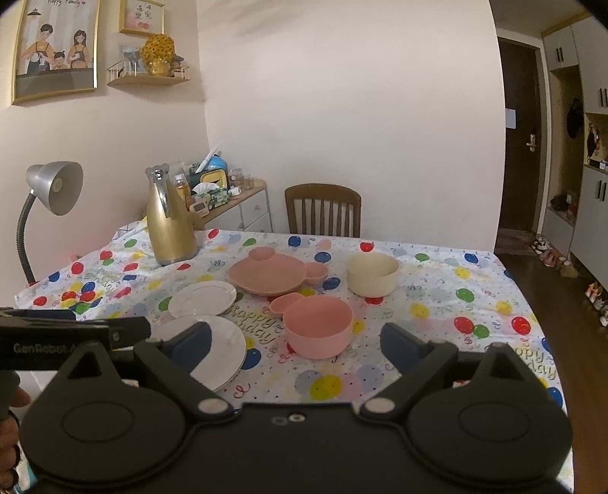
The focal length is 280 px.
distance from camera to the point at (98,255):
29.9 inches.
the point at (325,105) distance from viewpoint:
50.1 inches.
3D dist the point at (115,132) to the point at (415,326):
50.7 inches.
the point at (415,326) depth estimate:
18.4 inches.
